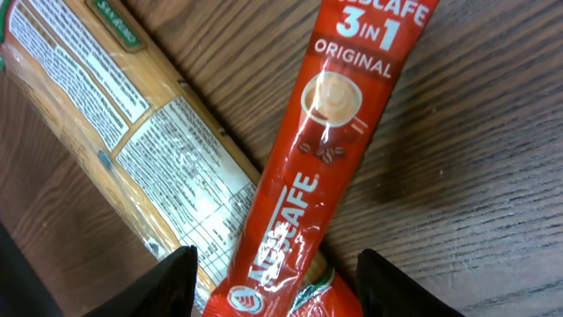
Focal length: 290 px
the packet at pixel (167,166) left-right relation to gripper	Left
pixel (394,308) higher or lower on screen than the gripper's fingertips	Lower
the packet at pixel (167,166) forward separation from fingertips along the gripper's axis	3.6 cm
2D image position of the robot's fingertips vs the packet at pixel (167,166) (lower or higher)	Lower
